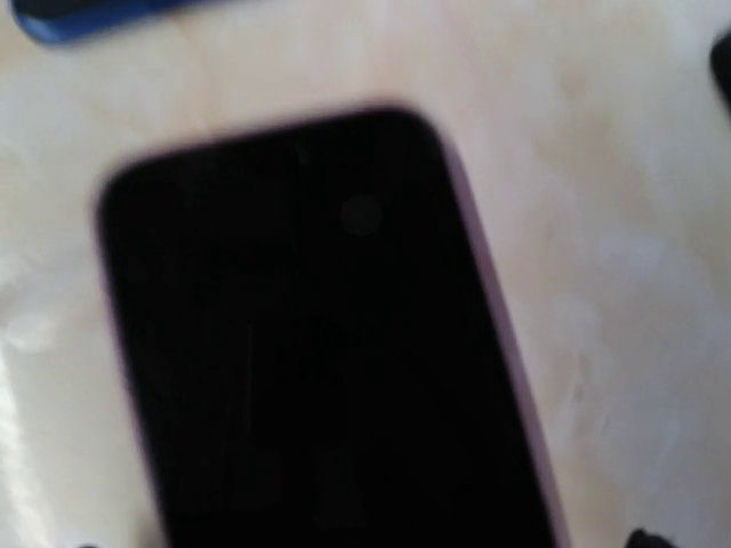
What's the length of the vector from the surface at [310, 320] to the surface at [613, 375] in cm?
=> about 6.7 centimetres
How far does the camera sit from the surface at [536, 414] in cm?
=> about 11.7 centimetres
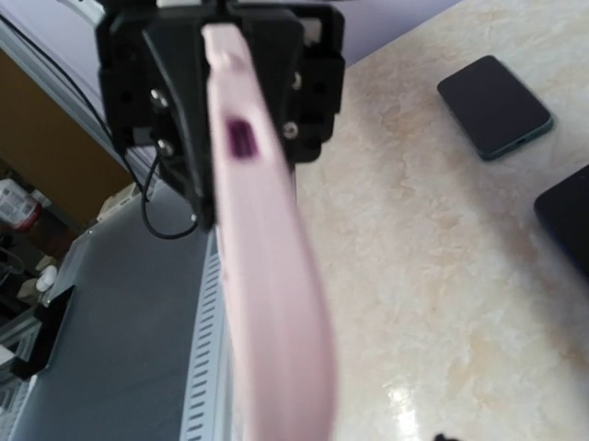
What's the length of the vector from the surface at [365, 143] to the surface at [83, 367] in cm?
=> about 44.7 centimetres
How far does the camera sit from the surface at [365, 143] in cm?
=> about 51.5 centimetres
